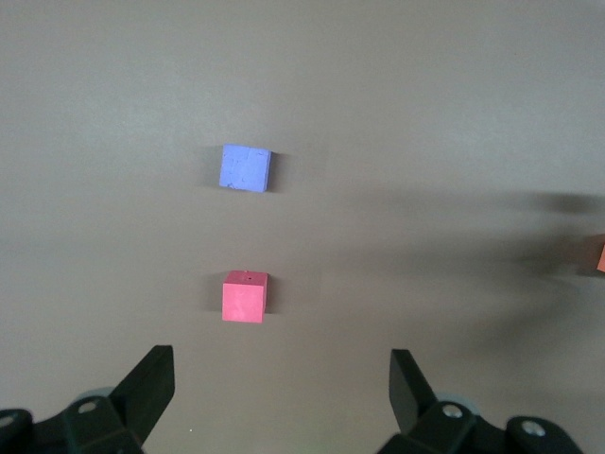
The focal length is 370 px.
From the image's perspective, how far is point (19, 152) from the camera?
0.548 m

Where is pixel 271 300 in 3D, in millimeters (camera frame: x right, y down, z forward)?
(-55, 113, 602)

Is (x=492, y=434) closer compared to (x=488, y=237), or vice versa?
(x=492, y=434)

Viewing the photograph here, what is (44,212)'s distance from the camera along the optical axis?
1.857 ft

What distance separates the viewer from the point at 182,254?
0.584 m

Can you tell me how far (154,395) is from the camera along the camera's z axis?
5.23 inches

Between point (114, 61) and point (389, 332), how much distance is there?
0.597m

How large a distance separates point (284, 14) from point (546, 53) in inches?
15.31

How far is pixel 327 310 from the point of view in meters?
0.607

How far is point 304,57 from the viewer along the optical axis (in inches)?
20.85

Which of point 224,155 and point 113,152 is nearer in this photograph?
point 224,155

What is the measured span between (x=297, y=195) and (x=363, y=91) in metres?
0.183

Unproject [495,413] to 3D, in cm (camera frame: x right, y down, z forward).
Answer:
(34.1, 32.7, 65.1)

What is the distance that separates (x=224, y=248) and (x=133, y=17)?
0.356 meters

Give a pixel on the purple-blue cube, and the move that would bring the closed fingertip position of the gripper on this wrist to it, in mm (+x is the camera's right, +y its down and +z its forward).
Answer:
[246,167], offset (-71, -149, 338)

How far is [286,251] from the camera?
1.923 ft

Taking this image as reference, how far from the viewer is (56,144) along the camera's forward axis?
0.547 meters

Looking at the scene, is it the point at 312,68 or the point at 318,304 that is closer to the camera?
the point at 312,68

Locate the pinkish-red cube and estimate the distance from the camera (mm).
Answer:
(245, 296), 541 mm
